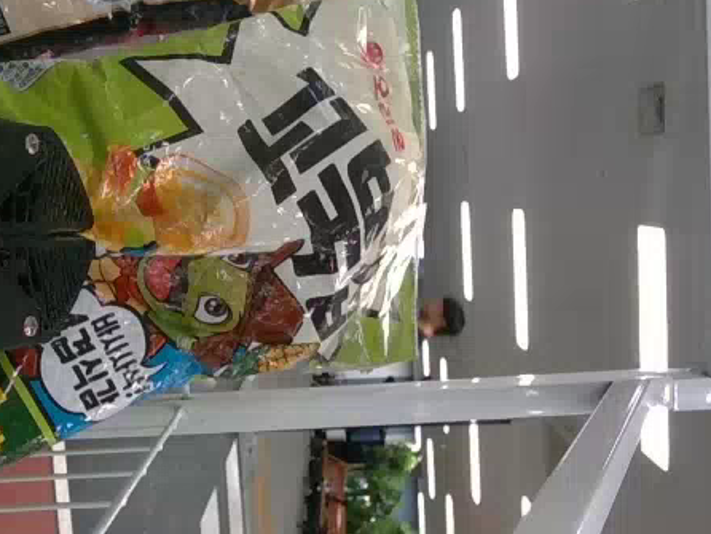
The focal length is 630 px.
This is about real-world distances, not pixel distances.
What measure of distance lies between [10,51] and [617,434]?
0.265 metres

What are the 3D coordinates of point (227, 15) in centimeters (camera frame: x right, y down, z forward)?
(-5.2, -10.2, 24.5)

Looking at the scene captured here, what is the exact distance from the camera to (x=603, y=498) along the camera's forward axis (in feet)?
0.660

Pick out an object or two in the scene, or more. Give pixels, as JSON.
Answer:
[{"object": "green snack bag", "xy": [265, 171]}]

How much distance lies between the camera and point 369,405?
0.293 meters

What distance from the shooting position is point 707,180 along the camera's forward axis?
29.5cm

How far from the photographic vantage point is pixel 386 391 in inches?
11.62

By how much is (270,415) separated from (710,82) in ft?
0.811

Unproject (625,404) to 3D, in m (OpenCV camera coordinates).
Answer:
(0.109, 0.055, 0.266)

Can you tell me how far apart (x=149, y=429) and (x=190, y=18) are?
0.179 meters

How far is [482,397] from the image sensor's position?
11.72 inches

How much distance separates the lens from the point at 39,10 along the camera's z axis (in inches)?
8.54

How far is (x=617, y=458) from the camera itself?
224 millimetres

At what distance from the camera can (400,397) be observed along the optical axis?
0.295 m
